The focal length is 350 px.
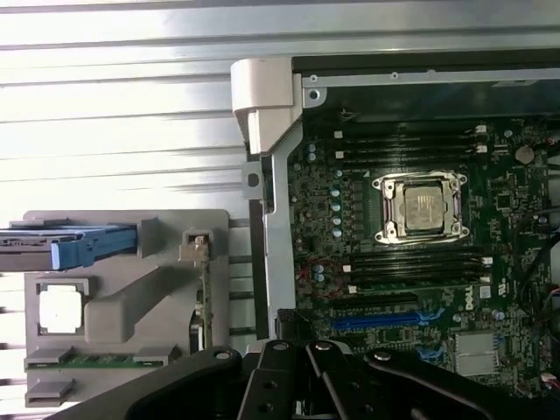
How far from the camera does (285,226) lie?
224mm

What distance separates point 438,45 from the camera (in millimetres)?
372

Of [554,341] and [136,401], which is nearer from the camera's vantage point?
[136,401]

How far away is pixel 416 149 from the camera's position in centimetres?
36.0

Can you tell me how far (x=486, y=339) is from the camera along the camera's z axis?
14.31 inches

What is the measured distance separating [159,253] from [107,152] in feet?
0.41

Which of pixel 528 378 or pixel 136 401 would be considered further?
pixel 528 378

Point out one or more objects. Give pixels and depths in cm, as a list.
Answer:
- motherboard [411,263]: 36.3 cm
- thin green strip [203,302]: 29.6 cm

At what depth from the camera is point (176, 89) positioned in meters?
0.37

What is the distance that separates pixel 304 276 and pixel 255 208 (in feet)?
0.28

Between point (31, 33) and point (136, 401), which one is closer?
point (136, 401)

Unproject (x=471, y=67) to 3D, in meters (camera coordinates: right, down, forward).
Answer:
(0.119, -0.091, 0.211)

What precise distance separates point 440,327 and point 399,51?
0.995 ft

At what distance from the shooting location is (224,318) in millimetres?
376

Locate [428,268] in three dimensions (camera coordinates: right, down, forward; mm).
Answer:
(158, 57, 364)

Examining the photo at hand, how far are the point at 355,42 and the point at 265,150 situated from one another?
0.23 meters

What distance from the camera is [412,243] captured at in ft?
1.19

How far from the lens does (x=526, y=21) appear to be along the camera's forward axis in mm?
372
